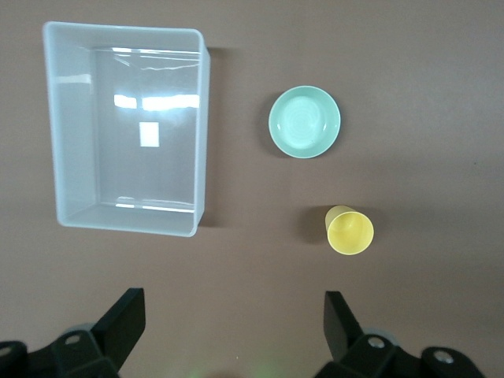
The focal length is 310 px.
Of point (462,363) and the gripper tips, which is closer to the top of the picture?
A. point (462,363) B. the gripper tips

B.

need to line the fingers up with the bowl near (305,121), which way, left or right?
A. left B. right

B.

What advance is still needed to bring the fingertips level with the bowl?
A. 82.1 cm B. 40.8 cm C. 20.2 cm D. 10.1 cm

B.

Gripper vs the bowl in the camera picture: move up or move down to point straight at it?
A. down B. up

B.

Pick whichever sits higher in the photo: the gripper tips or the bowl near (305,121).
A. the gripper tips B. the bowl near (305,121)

B.

